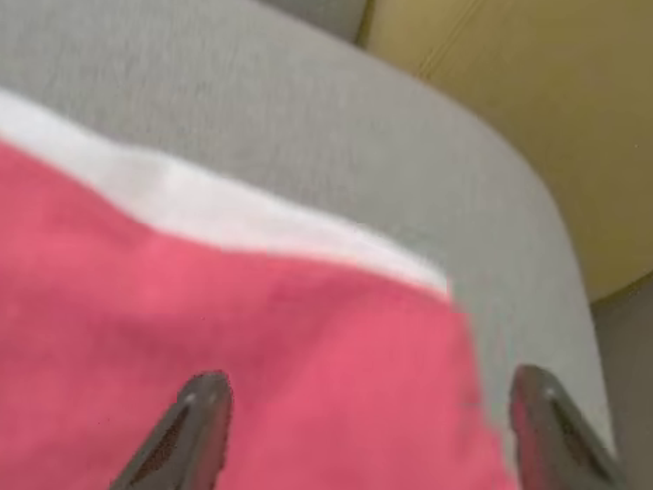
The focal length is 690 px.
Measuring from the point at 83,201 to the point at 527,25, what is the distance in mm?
272

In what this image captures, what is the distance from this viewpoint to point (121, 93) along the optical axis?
0.826 feet

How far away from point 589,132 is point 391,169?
0.573 feet

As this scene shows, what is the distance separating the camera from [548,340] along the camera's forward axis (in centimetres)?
30.0

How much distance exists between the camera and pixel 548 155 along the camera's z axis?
43.8 cm

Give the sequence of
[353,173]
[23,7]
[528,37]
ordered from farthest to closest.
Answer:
[528,37] > [353,173] > [23,7]

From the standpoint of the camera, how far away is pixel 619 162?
437mm

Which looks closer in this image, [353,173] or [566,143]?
[353,173]

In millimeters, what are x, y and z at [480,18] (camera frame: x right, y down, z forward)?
(86, -124, 399)

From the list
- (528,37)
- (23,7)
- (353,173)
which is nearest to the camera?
(23,7)

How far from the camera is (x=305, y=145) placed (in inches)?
11.32

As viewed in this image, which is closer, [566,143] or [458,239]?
[458,239]

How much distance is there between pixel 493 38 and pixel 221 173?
215 mm

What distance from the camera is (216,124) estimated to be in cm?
26.7

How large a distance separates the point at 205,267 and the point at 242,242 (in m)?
0.02

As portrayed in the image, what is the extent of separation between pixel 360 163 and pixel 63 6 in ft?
0.41

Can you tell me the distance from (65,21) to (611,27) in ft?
0.87

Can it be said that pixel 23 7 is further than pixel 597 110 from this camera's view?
No

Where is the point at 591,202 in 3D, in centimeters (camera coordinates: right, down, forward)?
(18.0, -2.8, 46.7)

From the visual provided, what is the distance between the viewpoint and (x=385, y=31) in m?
0.47

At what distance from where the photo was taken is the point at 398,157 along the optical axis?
1.040 feet

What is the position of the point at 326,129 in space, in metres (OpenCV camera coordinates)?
(0.000, -0.048, 0.301)

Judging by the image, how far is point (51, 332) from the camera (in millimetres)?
183
